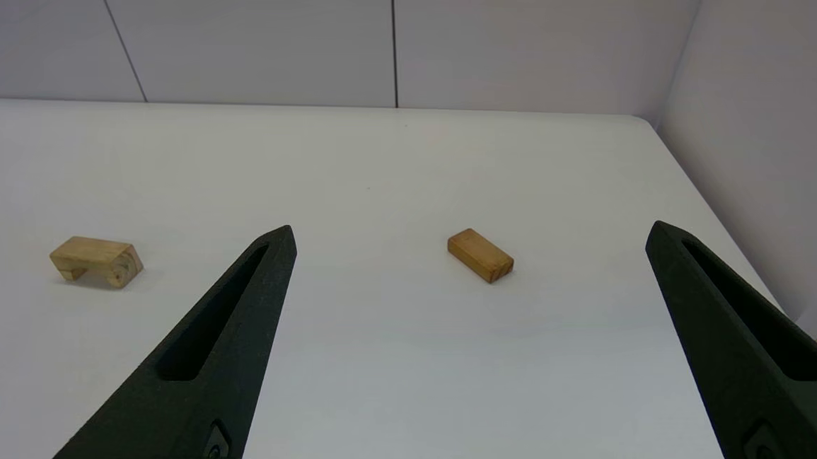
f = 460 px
Would a 50 mm slot accommodate the arched block at 96,261 widthwise?
A: No
B: Yes
Answer:
B
Give me the depth of the rectangular block at 480,256.
A: 117 mm
B: 432 mm
C: 225 mm
D: 61 mm
Answer:
B
need distance the arched block at 96,261 to the rectangular block at 480,256
A: 121 mm
B: 206 mm
C: 351 mm
D: 598 mm
Answer:
C
